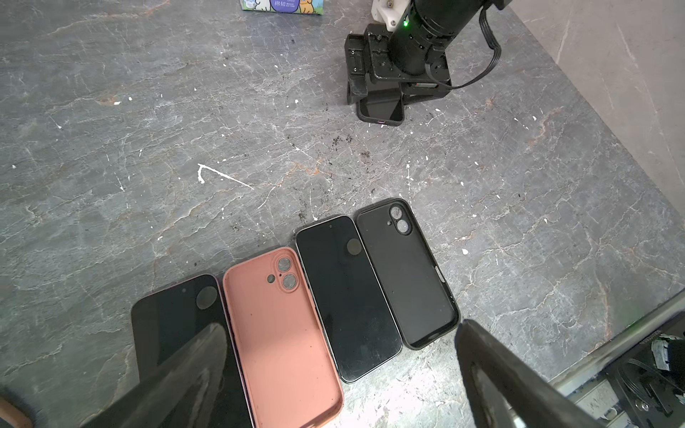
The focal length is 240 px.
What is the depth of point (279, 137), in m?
0.318
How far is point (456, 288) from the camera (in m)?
0.287
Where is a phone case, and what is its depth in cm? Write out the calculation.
Pixel: (293, 387)
Opposite edges: (238, 352), (322, 331)
Apparent size = √((322 − 238)² + (352 − 331)²) = 87 px
Real size ≈ 7.8 cm
Distance = focal length × real size / apparent size = 240 × 7.8 / 87 = 21.5 cm
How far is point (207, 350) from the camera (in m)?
0.084
